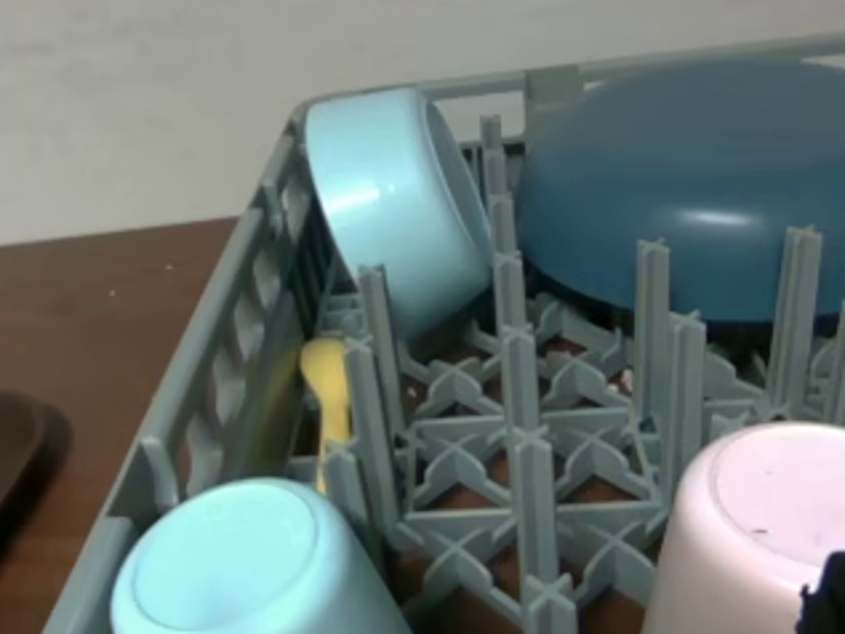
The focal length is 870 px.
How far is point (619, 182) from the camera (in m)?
0.364
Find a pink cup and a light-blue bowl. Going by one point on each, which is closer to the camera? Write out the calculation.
Pink cup: at (803, 491), depth ~ 17.9 cm
Light-blue bowl: at (393, 185), depth ~ 35.3 cm
Compare the depths: 17.9 < 35.3
Closer: pink cup
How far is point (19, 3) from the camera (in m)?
0.558
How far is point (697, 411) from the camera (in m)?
0.288
